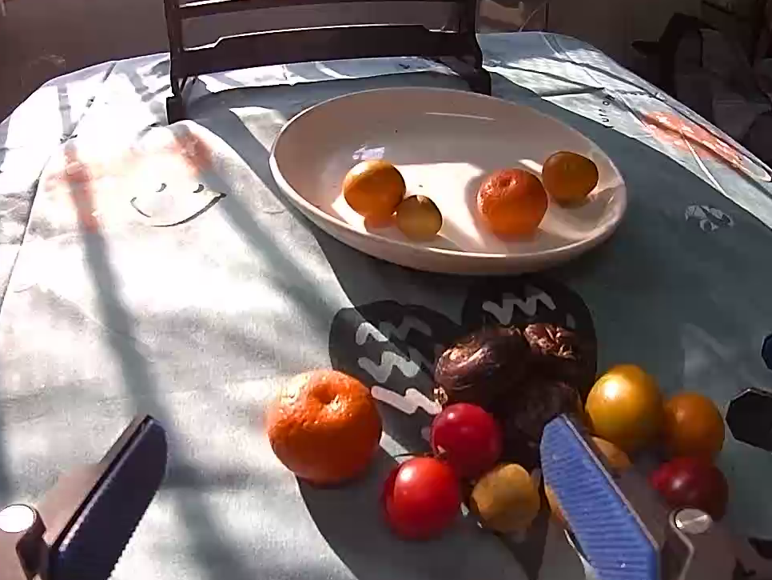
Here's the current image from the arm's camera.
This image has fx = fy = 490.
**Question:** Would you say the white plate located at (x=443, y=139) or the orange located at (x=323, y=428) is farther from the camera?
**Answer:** The white plate

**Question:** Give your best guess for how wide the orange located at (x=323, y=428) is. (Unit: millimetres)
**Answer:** 42mm

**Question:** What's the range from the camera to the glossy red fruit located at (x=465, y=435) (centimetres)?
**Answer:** 18.4cm

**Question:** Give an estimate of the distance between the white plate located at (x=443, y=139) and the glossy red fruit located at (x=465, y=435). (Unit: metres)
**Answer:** 0.293m

